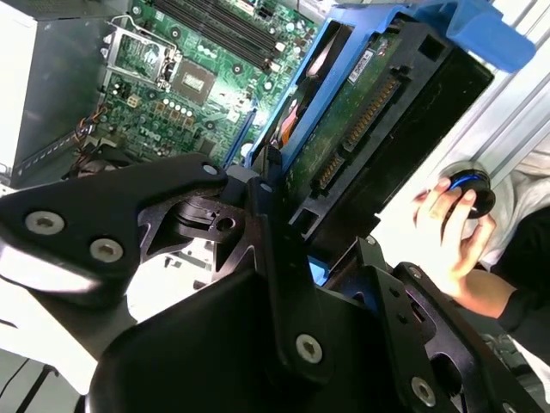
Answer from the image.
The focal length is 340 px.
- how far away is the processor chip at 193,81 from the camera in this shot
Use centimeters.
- About 38.9 cm.
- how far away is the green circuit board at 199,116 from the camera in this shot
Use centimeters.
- About 41.2 cm.
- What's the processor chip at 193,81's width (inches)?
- About 1.6 in.
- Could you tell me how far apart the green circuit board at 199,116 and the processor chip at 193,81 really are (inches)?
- About 1.6 in.
